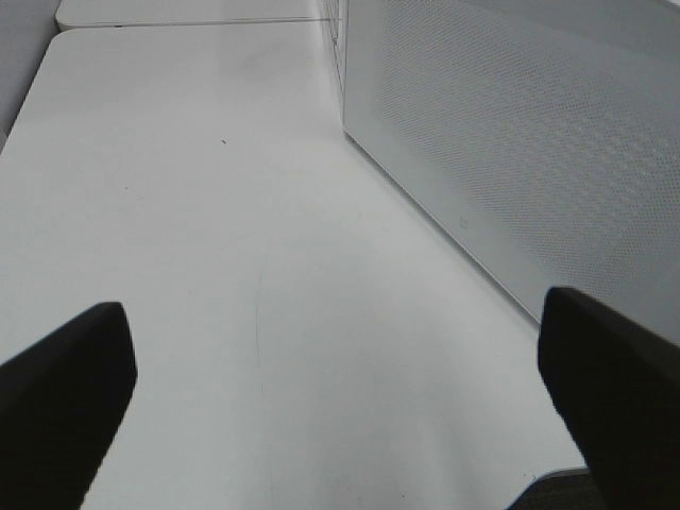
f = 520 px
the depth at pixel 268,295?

Pixel 268,295 has a depth from the camera of 42.2 cm.

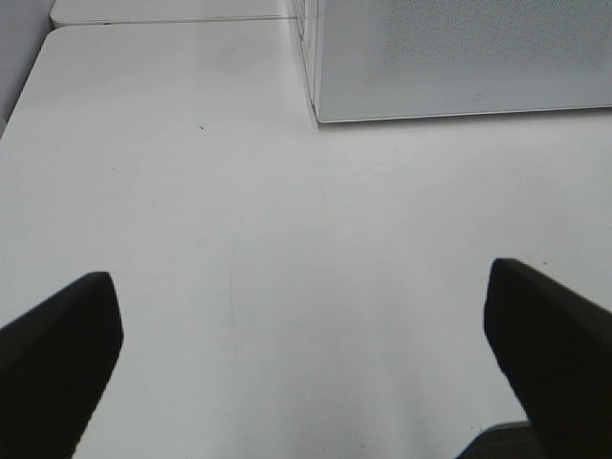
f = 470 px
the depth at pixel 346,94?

Pixel 346,94 has a depth from the camera of 49.4 cm.

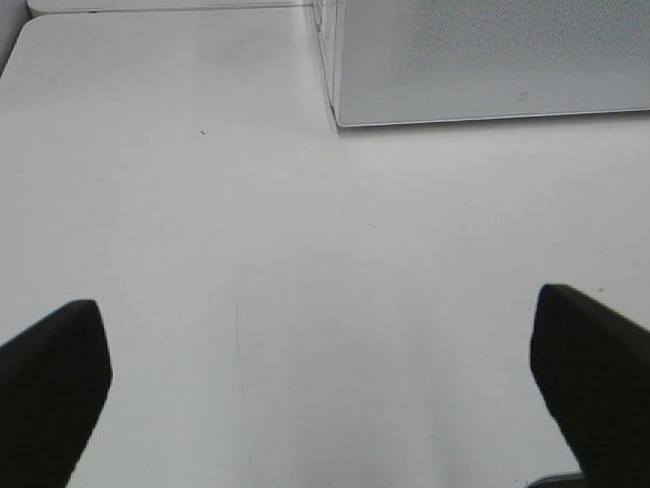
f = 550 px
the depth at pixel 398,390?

Pixel 398,390 has a depth from the camera of 37.9 cm.

